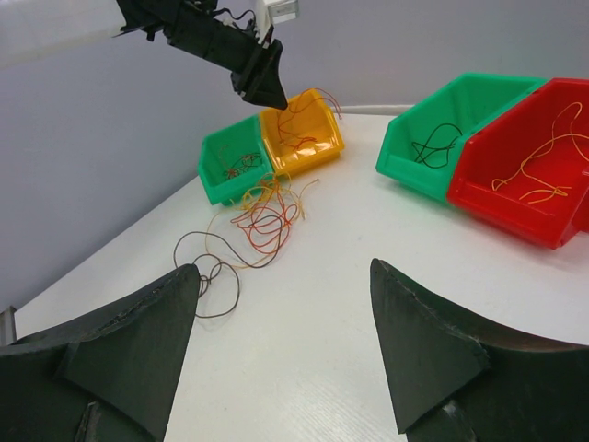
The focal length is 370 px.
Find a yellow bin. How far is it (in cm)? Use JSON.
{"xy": [301, 137], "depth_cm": 73.1}
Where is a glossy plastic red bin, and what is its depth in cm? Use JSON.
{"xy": [493, 154], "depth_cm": 39.0}
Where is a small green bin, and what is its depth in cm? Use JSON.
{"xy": [234, 161], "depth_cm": 72.4}
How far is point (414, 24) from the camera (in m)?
0.57
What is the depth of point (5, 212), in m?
0.62
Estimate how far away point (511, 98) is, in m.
0.45
